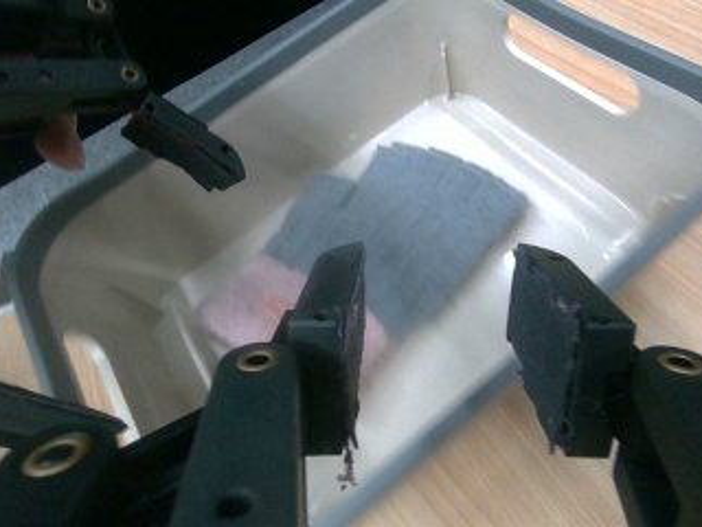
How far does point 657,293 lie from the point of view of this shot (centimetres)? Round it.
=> 22 centimetres
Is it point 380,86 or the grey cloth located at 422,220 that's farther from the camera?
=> point 380,86
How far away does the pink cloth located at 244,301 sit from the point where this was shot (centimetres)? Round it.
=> 25 centimetres
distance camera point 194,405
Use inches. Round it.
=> 10 inches
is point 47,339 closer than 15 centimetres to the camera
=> no
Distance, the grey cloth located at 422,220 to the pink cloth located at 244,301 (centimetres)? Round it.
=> 10 centimetres
